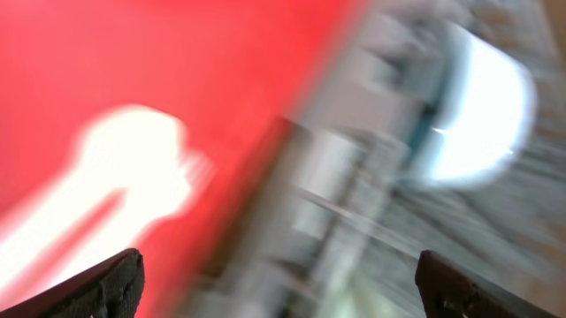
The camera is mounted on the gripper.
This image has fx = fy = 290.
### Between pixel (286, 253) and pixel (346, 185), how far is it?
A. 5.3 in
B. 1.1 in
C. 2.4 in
C

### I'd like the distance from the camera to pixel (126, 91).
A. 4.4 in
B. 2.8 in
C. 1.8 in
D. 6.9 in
D

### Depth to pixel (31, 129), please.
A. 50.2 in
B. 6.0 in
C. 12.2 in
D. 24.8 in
B

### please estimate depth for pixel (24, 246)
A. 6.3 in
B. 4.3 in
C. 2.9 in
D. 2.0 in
A

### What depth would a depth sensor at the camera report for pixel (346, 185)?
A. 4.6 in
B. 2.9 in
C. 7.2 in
C

